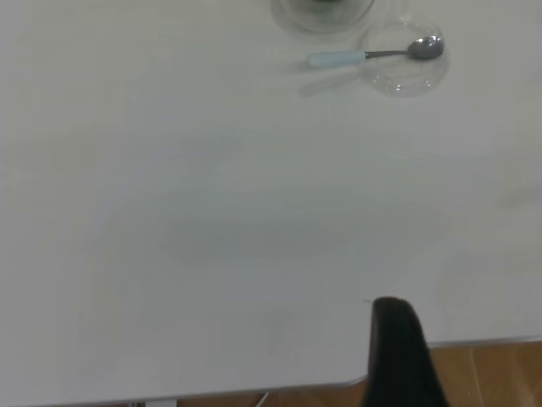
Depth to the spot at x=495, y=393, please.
118.9 centimetres
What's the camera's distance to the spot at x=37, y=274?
49.1 centimetres
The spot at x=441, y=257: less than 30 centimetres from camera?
no
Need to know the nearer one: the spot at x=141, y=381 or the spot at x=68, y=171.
the spot at x=141, y=381
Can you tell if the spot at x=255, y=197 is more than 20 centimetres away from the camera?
yes
